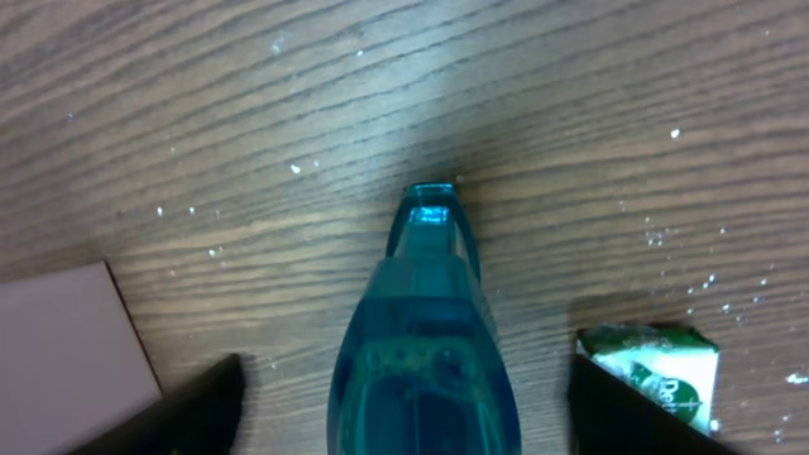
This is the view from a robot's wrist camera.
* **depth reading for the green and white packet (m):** 0.179
